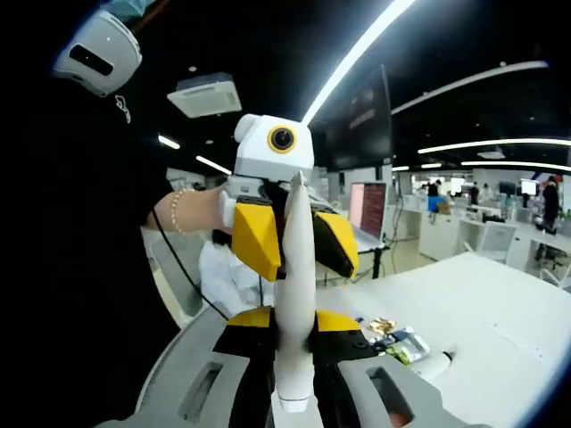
The camera is separated from the surface at (444, 320) by 1.2 feet.
The camera's distance to the surface at (277, 70) comes out to 6.6 feet.
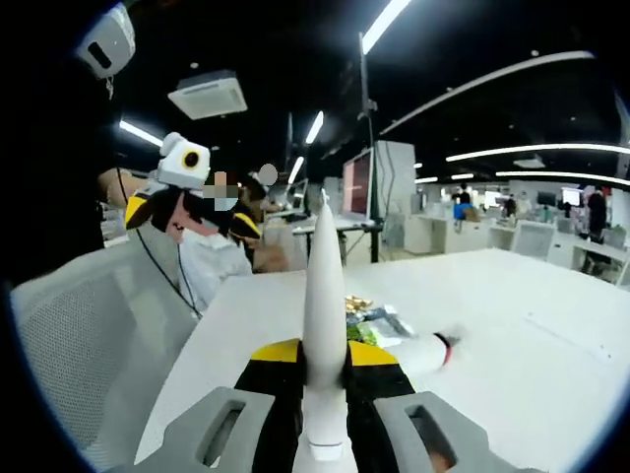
The camera is separated from the surface at (274, 361) by 0.3 feet.
The camera's distance to the surface at (185, 167) comes out to 0.7 feet.
